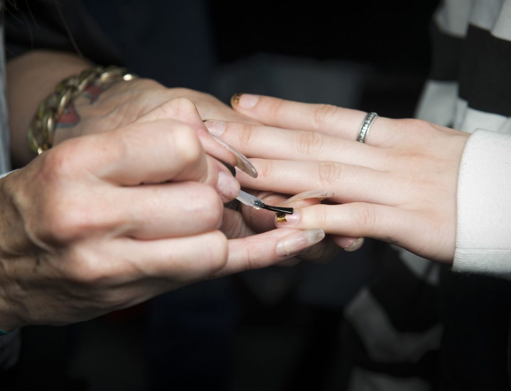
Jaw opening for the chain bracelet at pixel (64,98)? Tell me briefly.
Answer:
The chain bracelet at pixel (64,98): about 1.2 cm.
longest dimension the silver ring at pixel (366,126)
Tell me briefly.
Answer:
1.8 cm, roughly.
